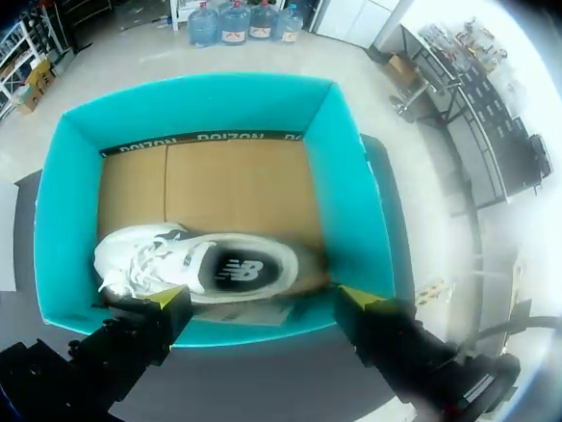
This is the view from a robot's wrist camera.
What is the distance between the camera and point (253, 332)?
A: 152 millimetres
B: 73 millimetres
A
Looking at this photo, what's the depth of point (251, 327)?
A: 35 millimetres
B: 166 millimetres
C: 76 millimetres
B
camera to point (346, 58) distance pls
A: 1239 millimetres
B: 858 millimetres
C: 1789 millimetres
C
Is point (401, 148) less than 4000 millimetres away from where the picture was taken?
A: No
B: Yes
B
